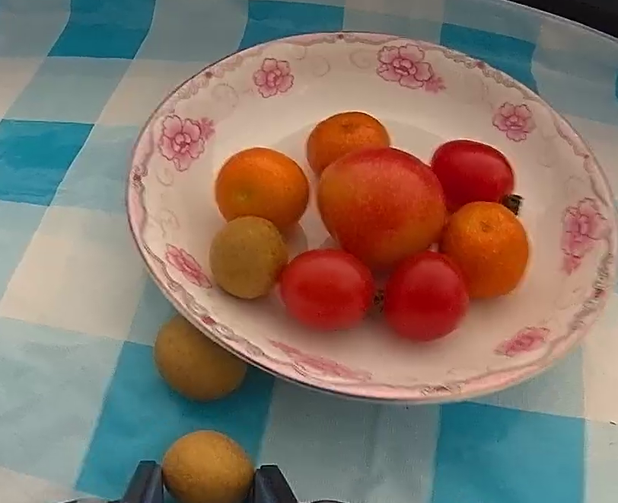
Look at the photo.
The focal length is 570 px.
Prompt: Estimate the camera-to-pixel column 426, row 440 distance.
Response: 17.4 centimetres

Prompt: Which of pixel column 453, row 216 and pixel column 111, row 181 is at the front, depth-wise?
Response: pixel column 453, row 216

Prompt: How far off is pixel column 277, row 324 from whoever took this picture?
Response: 18.2 centimetres

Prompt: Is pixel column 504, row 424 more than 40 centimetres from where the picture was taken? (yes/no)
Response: no

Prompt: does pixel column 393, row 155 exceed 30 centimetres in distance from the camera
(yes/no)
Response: no

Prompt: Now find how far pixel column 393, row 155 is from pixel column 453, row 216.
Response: 3.0 centimetres

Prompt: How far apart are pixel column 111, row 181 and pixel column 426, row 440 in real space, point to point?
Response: 16.9 centimetres

